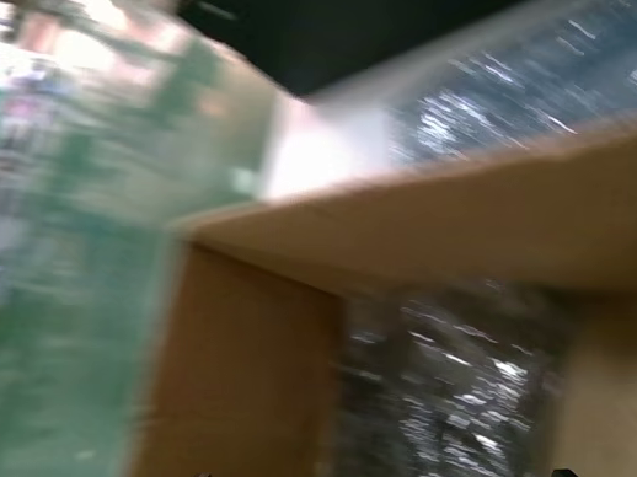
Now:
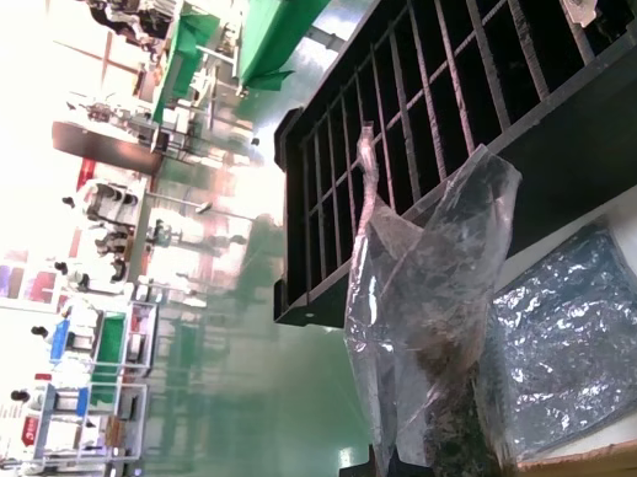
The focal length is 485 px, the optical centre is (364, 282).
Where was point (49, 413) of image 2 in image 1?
out of view
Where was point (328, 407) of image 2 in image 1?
hidden
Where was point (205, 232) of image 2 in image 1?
[129, 29]
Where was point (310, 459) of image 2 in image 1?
hidden
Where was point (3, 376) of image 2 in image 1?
out of view
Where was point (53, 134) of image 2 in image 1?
out of view
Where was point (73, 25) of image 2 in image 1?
out of view
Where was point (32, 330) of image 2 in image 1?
out of view
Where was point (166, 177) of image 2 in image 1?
out of view
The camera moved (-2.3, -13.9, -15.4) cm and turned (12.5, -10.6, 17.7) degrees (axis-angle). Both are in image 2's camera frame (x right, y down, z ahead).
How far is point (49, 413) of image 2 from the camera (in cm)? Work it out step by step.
In image 1: out of view, so can't triangulate
Estimated depth ≈ 559.6 cm
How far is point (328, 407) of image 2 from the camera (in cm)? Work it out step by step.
In image 1: hidden, so can't triangulate
Estimated depth ≈ 270.0 cm
